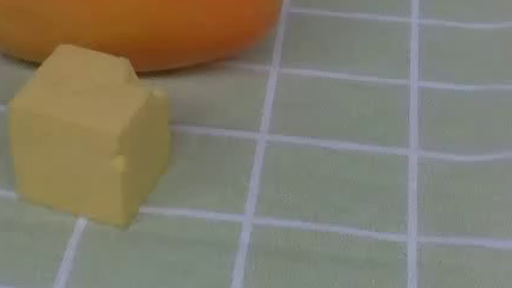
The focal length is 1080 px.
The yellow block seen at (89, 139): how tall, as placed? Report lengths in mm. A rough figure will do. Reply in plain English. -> I'd say 35 millimeters.
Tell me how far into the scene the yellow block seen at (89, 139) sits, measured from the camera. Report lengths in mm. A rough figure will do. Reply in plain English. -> About 295 millimeters.
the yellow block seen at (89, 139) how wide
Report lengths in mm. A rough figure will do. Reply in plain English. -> I'd say 51 millimeters.
